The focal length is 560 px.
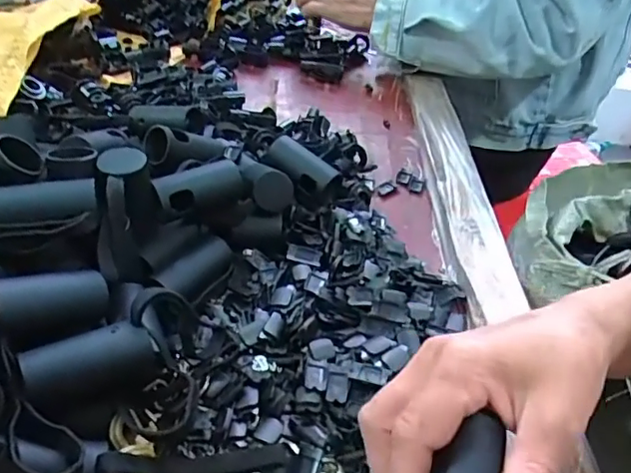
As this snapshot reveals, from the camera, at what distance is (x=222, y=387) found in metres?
0.32

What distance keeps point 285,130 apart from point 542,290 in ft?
0.94

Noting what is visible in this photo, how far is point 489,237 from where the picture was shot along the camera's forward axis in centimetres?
45.0

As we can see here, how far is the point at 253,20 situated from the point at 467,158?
36.5cm

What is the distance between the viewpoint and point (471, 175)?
514 millimetres

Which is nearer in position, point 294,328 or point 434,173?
point 294,328

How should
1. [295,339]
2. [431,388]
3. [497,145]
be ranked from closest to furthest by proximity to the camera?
[431,388] → [295,339] → [497,145]

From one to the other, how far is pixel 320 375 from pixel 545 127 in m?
0.55

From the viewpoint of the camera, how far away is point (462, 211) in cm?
47.4

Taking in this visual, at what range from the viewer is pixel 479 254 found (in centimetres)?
43.5

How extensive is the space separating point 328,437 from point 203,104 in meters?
0.34

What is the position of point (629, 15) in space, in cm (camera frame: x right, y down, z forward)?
(34.8, -24.5, 61.8)

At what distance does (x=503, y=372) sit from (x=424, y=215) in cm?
27.6

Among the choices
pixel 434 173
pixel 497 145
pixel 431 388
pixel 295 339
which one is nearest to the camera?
pixel 431 388

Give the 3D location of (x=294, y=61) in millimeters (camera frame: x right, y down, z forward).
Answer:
(-27, -223, 710)

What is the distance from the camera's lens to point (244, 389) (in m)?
0.32

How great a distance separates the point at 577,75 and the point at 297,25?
1.208 ft

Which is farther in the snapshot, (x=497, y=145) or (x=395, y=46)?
(x=497, y=145)

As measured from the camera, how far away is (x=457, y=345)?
22.9cm

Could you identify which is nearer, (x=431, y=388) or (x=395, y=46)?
(x=431, y=388)

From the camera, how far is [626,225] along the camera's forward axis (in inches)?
21.39

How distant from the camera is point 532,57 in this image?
0.59 m

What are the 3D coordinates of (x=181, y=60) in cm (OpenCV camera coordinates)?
(-16.9, -22.2, 70.3)
